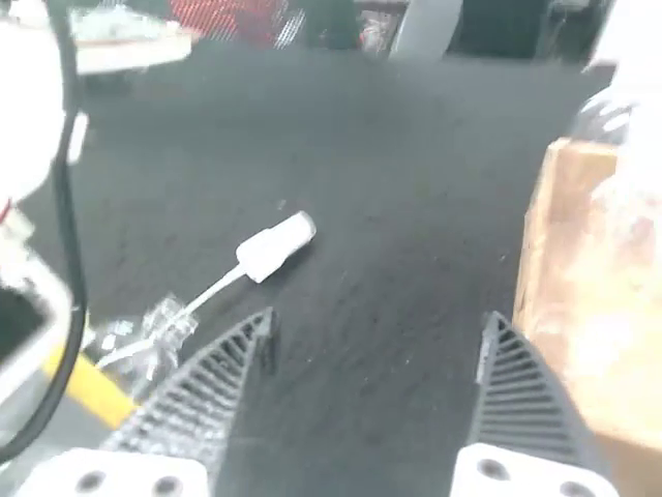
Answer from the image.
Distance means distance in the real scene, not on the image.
Going straight from pixel x=659, y=291 to pixel x=237, y=191 covers 0.241 m.
Going straight from pixel x=352, y=78 to pixel x=116, y=92 covers 0.196 m.
Going straight from pixel x=320, y=194 to pixel x=449, y=367 covers 0.131 m.
Between pixel x=659, y=291 and pixel x=237, y=191, the more distant from the lens is pixel x=237, y=191.
Seen from the camera, pixel x=116, y=92 lies at a depth of 0.392 m.
Of pixel x=449, y=367 and pixel x=67, y=480, the one nearer the lens is pixel x=67, y=480.
